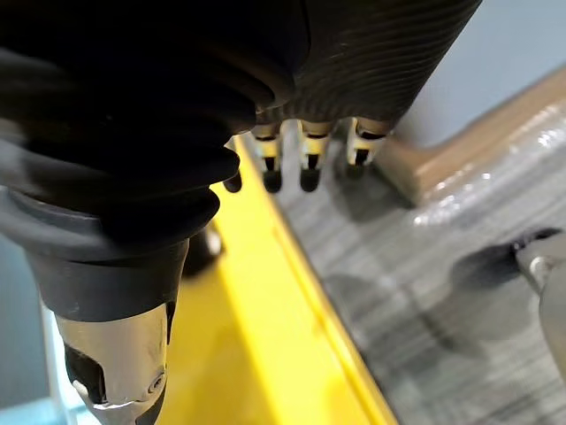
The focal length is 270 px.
Which of these is closer to the viewer: the spot at pixel (x=168, y=182) or the spot at pixel (x=493, y=247)?
Answer: the spot at pixel (x=168, y=182)
The spot at pixel (x=447, y=111) or the spot at pixel (x=211, y=111), farther from camera?
Answer: the spot at pixel (x=447, y=111)
The spot at pixel (x=501, y=332) is how far from the spot at pixel (x=211, y=111)? Use inches. No need to be exact.
Answer: 25 inches
Less than 6 inches between the lens and the spot at pixel (x=388, y=52)? Yes or no?
Answer: yes
What's the depth of the spot at pixel (x=293, y=231) in this frame? Use inches. No need to be exact.
Answer: 28 inches
Say the depth of the spot at pixel (x=501, y=332). Use inches. No need to be exact.
Answer: 19 inches
